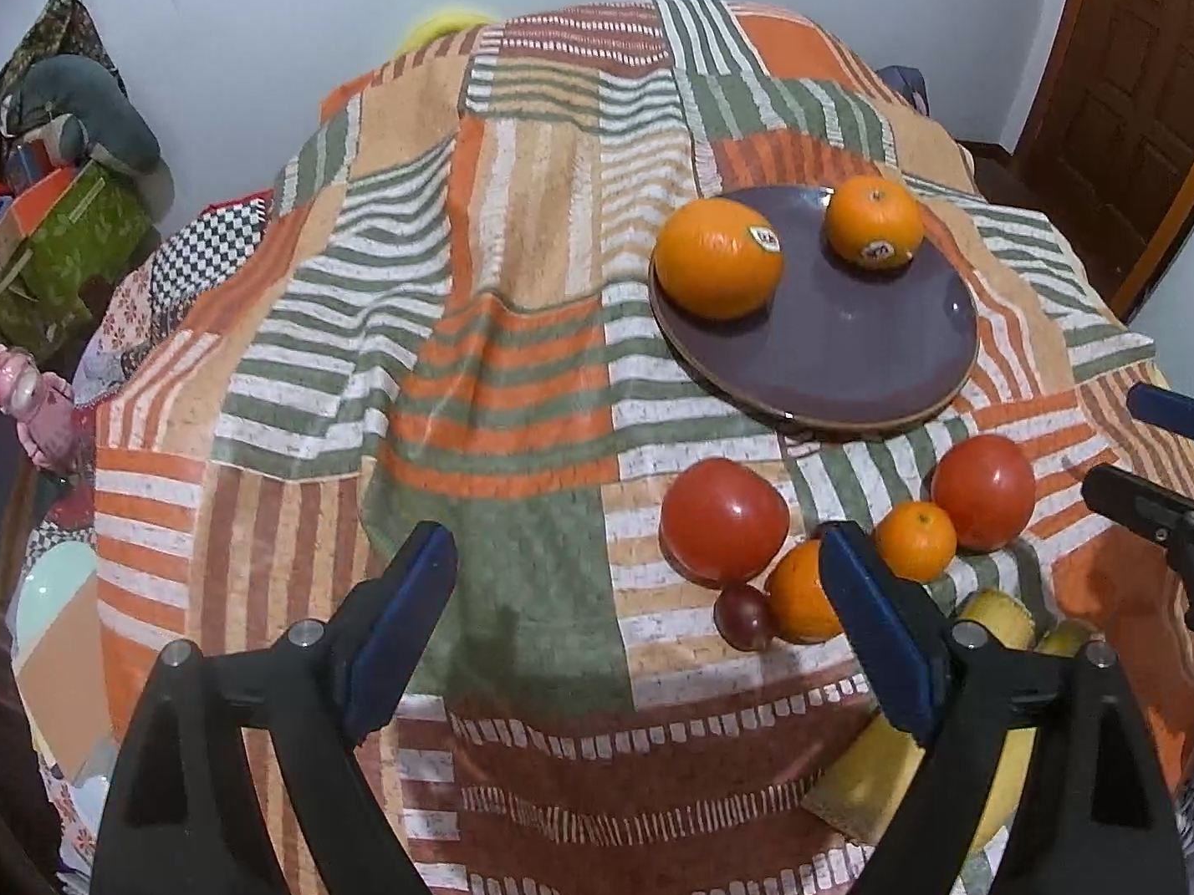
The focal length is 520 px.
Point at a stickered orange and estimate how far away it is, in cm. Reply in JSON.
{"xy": [719, 255], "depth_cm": 23.7}
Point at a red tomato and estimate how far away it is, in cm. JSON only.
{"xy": [983, 485], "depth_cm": 17.0}
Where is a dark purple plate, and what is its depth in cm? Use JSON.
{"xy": [849, 349], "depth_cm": 26.0}
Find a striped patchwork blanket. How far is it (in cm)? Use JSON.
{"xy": [436, 334], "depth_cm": 26.3}
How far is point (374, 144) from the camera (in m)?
0.38
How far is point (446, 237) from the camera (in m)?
0.31
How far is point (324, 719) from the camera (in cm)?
4.8
